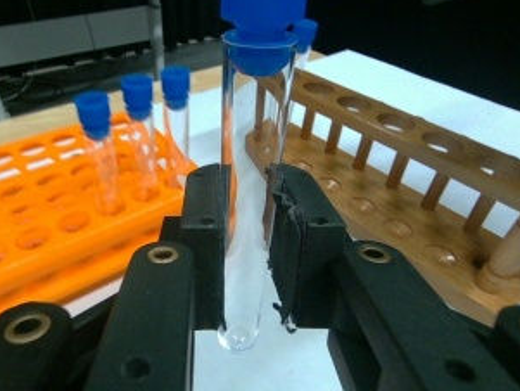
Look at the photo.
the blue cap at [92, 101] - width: 1.4 centimeters
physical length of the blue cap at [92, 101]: 2.2 centimeters
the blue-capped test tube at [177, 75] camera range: 19.8 centimeters
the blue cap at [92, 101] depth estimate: 17.9 centimeters
